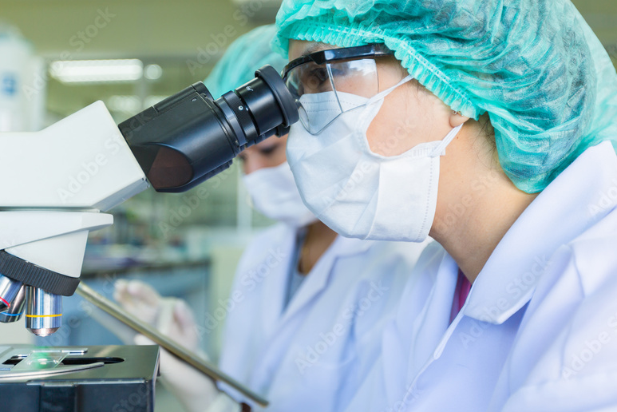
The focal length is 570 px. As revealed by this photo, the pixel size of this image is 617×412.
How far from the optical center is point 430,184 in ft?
2.81

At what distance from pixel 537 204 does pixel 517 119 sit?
126 millimetres

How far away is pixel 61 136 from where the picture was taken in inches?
25.8

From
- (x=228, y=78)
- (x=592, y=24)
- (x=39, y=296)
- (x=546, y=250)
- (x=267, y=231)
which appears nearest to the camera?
(x=39, y=296)

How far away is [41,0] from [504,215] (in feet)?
18.3

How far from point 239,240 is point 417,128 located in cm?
446

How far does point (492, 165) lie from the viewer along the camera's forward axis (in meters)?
0.89

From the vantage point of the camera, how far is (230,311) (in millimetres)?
1739

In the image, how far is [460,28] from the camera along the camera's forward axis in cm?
77

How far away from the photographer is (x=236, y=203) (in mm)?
5477

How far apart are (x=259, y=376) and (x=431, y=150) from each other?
0.88 metres

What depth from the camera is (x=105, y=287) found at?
236 centimetres

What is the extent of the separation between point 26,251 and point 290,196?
0.92 m

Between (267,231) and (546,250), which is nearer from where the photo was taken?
(546,250)

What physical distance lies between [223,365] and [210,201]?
3938 mm

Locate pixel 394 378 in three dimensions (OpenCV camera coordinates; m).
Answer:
(0.15, 0.30, 1.02)

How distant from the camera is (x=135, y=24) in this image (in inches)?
206

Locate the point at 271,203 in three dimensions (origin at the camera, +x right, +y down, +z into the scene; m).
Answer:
(-0.10, -0.01, 1.53)

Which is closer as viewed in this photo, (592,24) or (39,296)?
(39,296)

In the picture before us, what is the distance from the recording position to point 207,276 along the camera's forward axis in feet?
14.3

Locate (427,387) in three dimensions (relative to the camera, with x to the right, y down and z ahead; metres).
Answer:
(0.18, 0.28, 0.90)

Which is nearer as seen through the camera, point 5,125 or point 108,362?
point 108,362

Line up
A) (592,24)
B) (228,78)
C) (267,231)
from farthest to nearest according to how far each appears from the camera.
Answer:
(592,24) > (267,231) > (228,78)
